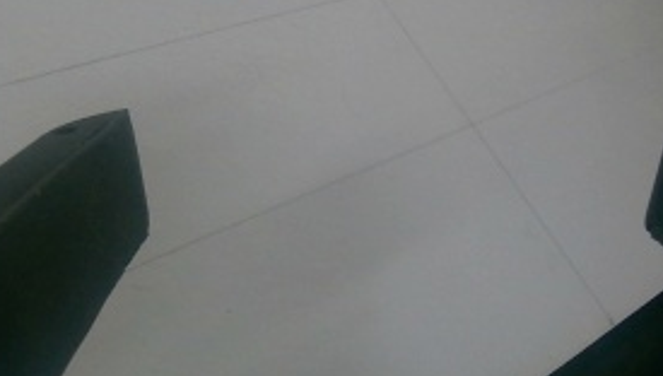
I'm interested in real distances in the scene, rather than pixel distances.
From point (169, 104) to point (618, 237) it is 209 millimeters.
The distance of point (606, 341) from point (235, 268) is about 153 millimeters.
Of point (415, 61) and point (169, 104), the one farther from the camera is point (415, 61).
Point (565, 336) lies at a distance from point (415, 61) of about 144 millimeters.
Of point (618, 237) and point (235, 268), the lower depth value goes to point (235, 268).
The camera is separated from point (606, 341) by 209 millimeters.
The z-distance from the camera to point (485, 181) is 235 millimeters.
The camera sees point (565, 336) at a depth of 207 millimeters.
